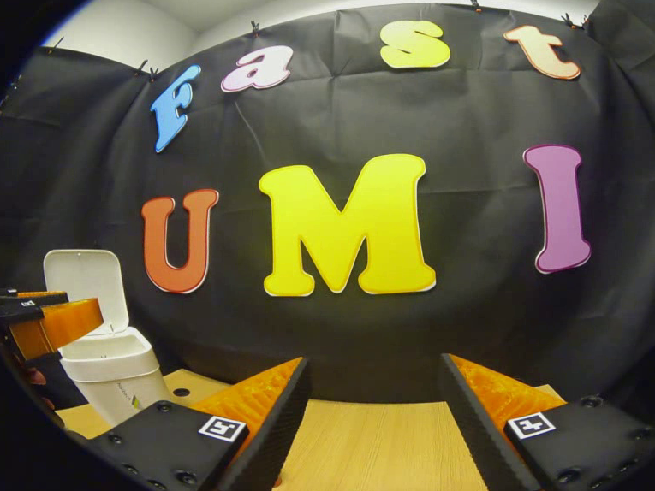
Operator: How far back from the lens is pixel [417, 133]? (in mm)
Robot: 527 mm
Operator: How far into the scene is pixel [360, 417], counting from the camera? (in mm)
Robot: 540 mm
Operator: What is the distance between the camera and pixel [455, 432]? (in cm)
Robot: 41 cm
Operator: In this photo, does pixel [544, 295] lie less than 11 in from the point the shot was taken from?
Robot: no
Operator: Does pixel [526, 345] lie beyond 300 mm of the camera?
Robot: yes
